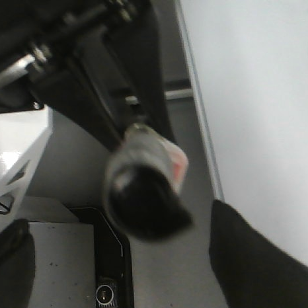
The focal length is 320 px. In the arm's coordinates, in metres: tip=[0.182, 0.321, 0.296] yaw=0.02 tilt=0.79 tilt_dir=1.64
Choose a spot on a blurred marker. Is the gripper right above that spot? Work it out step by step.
Blurred marker: pixel (147, 182)
Spot straight below the gripper: (125, 240)
Offset right in the image ≈ 0.008 m
Offset up in the image ≈ 0.012 m
Image right, in the arm's axes = (cos(yaw), sin(yaw)) = (cos(0.02), sin(0.02)) = (1.000, 0.020)
Image up, in the arm's axes = (-sin(yaw), cos(yaw)) = (-0.020, 1.000)
Move = offset right * image right + offset up * image up = 0.008 * (1.000, 0.020) + 0.012 * (-0.020, 1.000) = (0.008, 0.012) m
New position = tip + move = (0.182, 0.321) + (0.008, 0.012) = (0.190, 0.333) m
Distance to move = sqrt(0.008^2 + 0.012^2) = 0.014 m
Lined up (within 0.02 m)? 0.014 < 0.02, so yes
